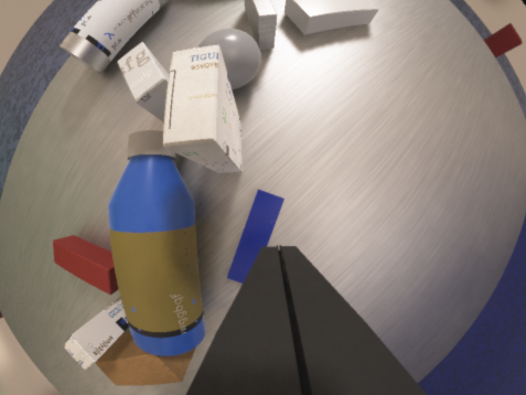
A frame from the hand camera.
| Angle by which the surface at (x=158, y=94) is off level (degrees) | 90 |
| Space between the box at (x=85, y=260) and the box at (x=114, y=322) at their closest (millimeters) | 11 |
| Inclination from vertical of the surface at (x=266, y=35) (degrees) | 0 |
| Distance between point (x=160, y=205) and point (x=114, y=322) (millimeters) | 104 |
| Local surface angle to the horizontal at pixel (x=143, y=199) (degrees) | 35 |
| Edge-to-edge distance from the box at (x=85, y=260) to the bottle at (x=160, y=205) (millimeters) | 13 |
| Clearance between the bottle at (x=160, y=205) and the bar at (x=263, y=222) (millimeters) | 20 |
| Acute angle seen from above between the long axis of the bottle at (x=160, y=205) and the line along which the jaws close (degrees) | 90 |
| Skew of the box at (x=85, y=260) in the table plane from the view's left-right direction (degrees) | 11 |
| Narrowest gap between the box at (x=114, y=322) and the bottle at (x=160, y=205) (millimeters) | 10 |
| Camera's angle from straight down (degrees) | 2 |
